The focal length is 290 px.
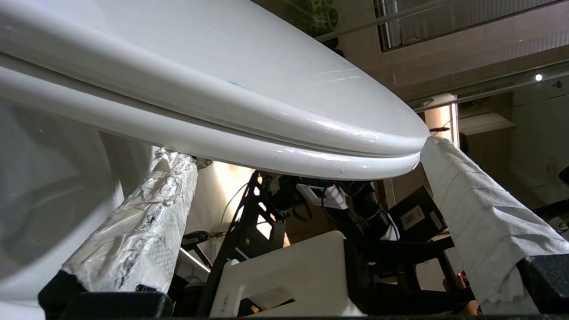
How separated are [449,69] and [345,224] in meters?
1.374

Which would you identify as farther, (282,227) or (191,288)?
(282,227)

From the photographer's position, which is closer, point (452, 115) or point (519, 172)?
point (452, 115)

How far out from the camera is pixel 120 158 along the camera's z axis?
17.77 inches

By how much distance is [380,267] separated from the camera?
1.327 feet

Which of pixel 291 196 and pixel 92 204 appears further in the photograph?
pixel 291 196

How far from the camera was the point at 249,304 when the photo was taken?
0.470 meters

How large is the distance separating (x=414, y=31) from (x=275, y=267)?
5.250 feet

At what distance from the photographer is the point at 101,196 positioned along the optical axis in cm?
46.1

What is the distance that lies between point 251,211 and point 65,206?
0.336 m

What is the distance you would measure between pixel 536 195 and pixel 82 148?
131.34 inches

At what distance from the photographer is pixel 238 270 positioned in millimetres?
505

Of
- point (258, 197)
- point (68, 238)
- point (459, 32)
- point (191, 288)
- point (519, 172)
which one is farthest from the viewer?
point (519, 172)

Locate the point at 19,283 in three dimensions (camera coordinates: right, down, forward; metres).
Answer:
(-0.328, 0.153, 0.354)

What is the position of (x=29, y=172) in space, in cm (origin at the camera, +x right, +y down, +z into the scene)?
(-37.0, 1.8, 41.8)

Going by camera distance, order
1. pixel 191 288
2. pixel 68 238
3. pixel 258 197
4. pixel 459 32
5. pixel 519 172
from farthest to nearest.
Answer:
pixel 519 172 → pixel 459 32 → pixel 258 197 → pixel 191 288 → pixel 68 238

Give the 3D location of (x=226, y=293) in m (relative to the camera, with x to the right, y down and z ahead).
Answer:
(-0.095, 0.220, 0.473)

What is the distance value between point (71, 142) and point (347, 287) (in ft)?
1.488

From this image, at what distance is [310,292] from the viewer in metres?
0.383

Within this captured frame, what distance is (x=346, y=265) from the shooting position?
0.385 meters

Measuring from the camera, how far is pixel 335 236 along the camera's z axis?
43.5 cm

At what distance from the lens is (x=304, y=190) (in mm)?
678

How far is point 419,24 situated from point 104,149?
1674 millimetres
